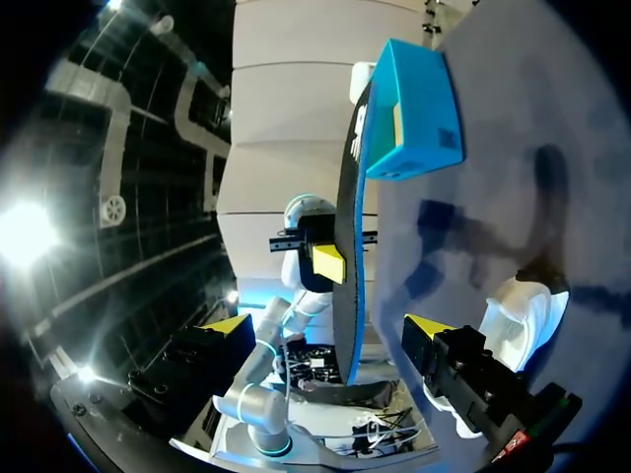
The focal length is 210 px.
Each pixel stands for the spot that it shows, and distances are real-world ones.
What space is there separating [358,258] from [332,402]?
3345 millimetres

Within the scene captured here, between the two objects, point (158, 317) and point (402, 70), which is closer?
point (402, 70)

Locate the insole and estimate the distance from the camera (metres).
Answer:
(348, 236), 0.147 metres

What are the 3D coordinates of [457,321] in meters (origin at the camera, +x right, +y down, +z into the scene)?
(0.263, 0.163, 0.344)

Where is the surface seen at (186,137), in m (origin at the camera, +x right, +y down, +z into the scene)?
(-3.185, -2.346, 3.392)

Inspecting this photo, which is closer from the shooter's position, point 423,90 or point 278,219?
point 423,90

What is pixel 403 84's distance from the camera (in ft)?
0.97

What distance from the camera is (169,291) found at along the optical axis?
338.3cm

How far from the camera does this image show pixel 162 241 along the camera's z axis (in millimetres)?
3204

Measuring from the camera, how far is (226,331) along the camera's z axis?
0.267 feet

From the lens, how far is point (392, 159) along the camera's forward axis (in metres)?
0.40

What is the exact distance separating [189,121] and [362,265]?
17.304 feet

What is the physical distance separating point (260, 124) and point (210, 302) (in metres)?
4.91

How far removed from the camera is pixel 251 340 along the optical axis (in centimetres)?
10.8

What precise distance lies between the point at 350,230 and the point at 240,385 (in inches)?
20.56

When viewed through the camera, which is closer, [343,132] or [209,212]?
[343,132]

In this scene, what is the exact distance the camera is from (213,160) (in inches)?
175.82

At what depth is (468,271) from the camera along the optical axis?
331 millimetres
